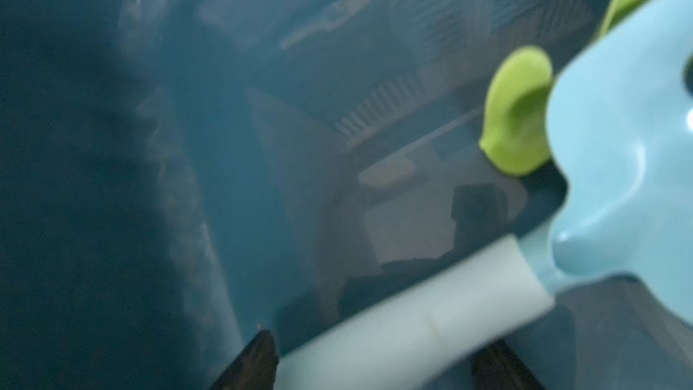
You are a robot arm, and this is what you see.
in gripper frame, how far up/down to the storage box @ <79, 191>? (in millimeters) Go 31 millimeters up.
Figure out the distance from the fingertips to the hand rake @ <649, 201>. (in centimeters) Looks like 8.0 centimeters.
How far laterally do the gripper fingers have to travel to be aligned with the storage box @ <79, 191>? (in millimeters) My estimate is 113 millimeters to the left.
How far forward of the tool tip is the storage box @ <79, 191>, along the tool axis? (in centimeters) Roughly 4.0 centimeters ahead of the tips.
